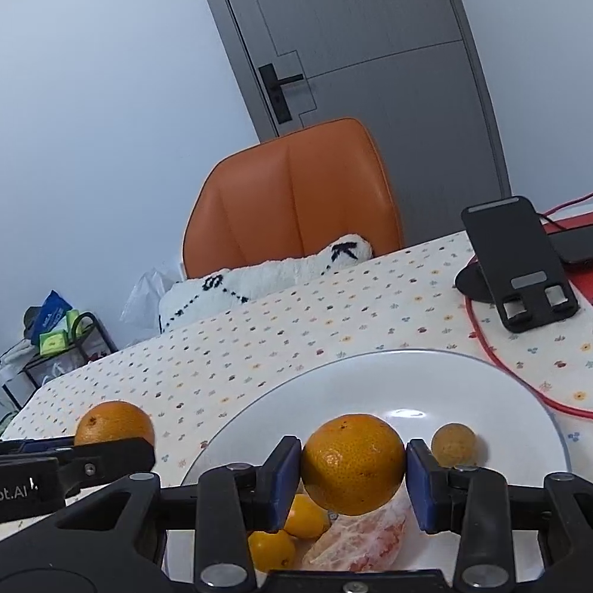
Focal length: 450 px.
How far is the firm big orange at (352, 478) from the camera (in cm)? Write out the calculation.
Actual size ≈ 3.1 cm
Opposite edges: (352, 414), (352, 515)
Size in the image = 515 - 414 = 101 px
Distance = focal length × actual size / size in the image = 450 × 3.1 / 101 = 13.8 cm
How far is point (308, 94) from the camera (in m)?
1.445
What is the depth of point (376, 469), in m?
0.127
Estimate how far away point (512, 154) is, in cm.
151.2
